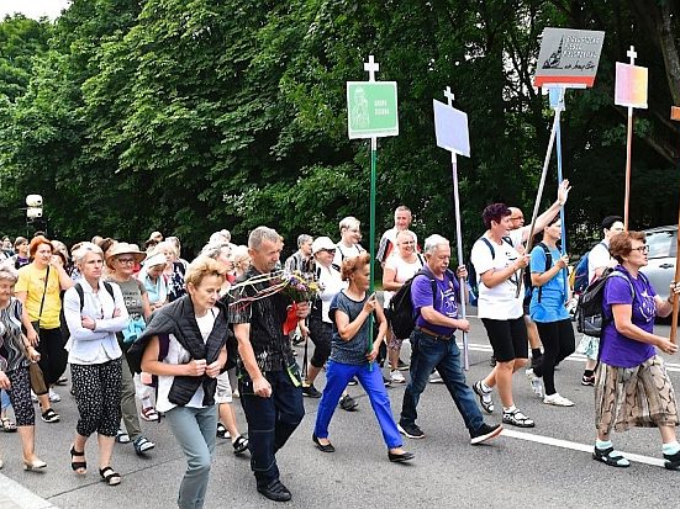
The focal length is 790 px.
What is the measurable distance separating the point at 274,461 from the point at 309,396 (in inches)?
112

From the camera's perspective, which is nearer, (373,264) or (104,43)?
(373,264)

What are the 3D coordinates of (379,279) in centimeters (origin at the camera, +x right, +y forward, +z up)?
(97, 1940, -61)

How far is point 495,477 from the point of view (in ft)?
17.5

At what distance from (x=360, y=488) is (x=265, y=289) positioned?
4.84 ft

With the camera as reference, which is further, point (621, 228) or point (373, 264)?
point (621, 228)

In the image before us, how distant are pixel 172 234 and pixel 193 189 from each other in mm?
2109

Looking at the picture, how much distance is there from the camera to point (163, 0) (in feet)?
79.3

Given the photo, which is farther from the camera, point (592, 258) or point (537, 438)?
point (592, 258)

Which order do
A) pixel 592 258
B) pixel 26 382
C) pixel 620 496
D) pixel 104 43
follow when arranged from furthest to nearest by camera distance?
pixel 104 43 → pixel 592 258 → pixel 26 382 → pixel 620 496

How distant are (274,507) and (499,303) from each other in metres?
2.52

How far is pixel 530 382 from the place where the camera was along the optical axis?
8.15 metres

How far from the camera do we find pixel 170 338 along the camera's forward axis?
444 centimetres

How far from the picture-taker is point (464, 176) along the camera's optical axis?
1849 centimetres

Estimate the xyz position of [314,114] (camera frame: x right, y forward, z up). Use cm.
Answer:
(-62, 1901, 338)

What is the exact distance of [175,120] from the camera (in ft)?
73.5

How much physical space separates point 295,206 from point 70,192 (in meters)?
12.6

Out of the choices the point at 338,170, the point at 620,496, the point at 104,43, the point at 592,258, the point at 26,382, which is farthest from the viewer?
the point at 104,43

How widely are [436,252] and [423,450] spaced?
1.52 meters

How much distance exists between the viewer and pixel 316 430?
6213 millimetres

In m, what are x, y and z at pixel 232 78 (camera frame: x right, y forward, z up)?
(-3.15, 23.27, 5.18)

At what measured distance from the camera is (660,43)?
49.8 ft

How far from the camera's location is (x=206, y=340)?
14.8 ft
